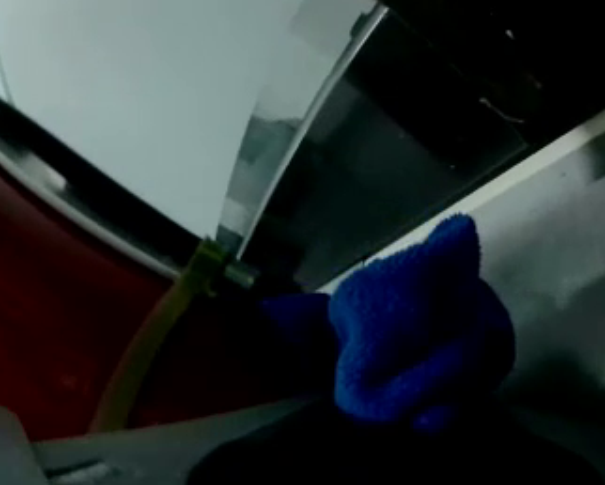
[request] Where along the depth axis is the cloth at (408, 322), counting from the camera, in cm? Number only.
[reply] 7.0
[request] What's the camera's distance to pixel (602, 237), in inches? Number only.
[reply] 3.7
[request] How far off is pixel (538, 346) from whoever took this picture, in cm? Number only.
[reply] 10.3
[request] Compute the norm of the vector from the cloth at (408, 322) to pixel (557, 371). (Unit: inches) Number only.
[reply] 3.7
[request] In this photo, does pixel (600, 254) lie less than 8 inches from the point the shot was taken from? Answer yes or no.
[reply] Yes
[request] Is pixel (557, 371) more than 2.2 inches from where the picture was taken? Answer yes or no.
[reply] Yes
